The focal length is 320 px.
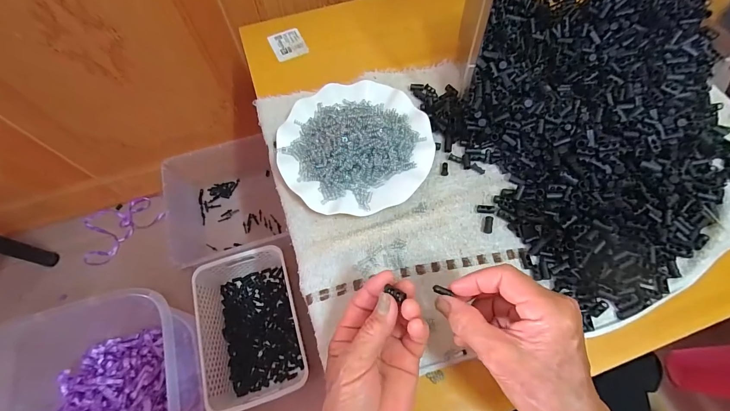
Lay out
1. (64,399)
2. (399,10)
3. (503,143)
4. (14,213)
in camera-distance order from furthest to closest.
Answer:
1. (14,213)
2. (64,399)
3. (399,10)
4. (503,143)

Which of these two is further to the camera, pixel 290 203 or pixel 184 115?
pixel 184 115

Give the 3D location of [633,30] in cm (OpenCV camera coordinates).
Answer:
(33.6, -22.0, 40.7)

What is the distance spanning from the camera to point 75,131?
69.0cm

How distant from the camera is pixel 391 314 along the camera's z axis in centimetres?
25.7

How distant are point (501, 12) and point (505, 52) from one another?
0.048m

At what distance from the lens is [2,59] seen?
523 millimetres

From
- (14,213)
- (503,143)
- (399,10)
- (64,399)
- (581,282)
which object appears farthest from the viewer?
(14,213)

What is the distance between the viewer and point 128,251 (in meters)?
0.872

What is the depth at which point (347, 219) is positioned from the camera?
1.227 feet

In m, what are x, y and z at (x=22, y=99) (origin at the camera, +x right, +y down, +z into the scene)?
(-0.614, -0.190, 0.582)

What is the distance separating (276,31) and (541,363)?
544 millimetres

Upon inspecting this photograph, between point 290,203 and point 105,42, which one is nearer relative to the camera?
point 290,203

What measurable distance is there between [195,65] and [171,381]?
22.31 inches

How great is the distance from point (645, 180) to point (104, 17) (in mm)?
779

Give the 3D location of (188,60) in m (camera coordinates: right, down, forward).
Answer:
(-0.339, -0.278, 0.623)

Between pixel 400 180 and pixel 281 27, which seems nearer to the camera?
pixel 400 180

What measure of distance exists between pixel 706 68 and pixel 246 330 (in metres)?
0.897

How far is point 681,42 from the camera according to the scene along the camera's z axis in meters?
0.376

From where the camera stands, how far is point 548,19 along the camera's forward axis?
1.426ft

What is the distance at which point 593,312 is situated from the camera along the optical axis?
1.061 feet

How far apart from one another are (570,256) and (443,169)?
0.533 ft

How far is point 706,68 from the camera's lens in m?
0.364
